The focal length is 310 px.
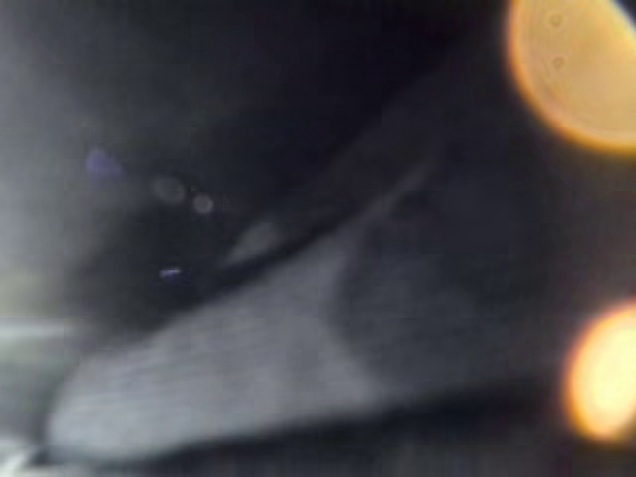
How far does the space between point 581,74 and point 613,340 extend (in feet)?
0.226

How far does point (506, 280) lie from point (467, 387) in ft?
0.112

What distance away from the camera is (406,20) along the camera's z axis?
10.7 centimetres

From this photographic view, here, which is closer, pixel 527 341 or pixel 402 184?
pixel 527 341

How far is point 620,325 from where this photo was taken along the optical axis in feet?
0.263

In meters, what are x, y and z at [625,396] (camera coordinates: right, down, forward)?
(0.077, 0.034, 0.073)

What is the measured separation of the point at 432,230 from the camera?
0.313 feet

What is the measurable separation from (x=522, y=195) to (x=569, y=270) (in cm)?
3.4

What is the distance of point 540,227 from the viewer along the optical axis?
0.243ft

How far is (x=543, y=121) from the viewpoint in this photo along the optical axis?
0.279ft

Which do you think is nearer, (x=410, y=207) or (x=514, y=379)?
(x=514, y=379)

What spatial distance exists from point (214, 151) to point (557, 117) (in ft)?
0.329

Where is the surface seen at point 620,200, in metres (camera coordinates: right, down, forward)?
(0.068, -0.011, 0.066)

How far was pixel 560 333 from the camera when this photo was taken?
0.282 feet

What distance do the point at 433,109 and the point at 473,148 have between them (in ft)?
0.054

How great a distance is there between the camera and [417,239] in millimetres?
101

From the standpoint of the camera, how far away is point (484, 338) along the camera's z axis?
0.092m

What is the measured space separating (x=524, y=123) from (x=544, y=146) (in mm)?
20

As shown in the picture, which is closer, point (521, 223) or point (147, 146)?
point (521, 223)

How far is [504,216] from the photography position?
77 mm

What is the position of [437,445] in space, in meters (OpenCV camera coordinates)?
(0.036, 0.051, 0.083)
